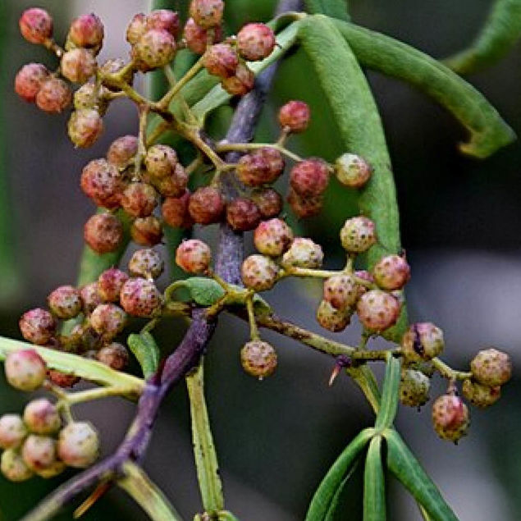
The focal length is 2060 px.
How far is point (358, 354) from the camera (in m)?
0.22
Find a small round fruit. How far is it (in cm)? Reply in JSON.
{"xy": [78, 445], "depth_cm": 19.3}
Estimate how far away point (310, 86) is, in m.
0.28
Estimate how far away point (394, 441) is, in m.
0.21
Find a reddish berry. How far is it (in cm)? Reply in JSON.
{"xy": [102, 183], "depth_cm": 22.9}
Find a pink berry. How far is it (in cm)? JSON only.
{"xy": [377, 310], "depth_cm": 21.3}
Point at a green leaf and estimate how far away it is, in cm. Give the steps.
Pixel: (433, 86)
Edges: (333, 20), (510, 142)
Size in pixels = √((510 − 333)² + (142 − 20)²) = 215 px
Physical size ≈ 2.7 cm
Distance = focal length × physical size ÷ size in pixels = 2060 × 2.7 ÷ 215 = 25.9 cm
